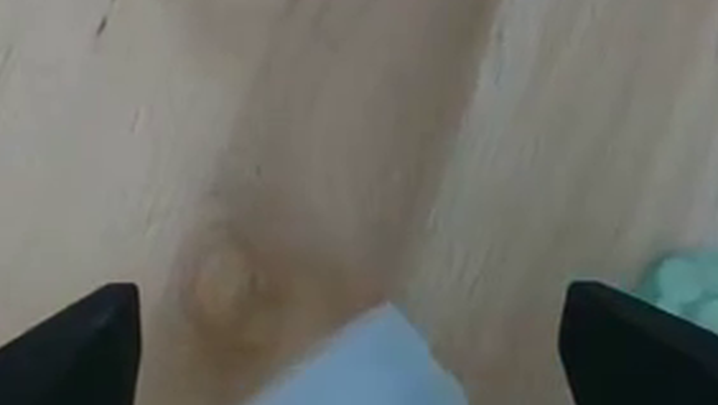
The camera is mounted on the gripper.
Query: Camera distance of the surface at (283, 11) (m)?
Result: 0.176 metres
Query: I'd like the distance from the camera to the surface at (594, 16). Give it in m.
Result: 0.139 metres
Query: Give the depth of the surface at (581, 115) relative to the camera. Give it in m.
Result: 0.137 metres
